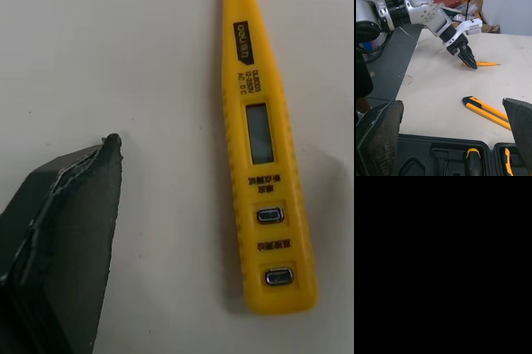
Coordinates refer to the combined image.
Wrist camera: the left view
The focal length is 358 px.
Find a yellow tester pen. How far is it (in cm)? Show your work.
Pixel: (259, 132)
Opposite edges: (225, 123), (287, 115)
Size in the image = √((287 - 225)² + (123 - 115)²) = 63 px
True size ≈ 1.7 cm
Distance = focal length · true size / size in the image = 358 · 1.7 / 63 = 9.7 cm
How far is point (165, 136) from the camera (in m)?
0.103
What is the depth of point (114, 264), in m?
0.094
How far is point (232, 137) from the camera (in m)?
0.097
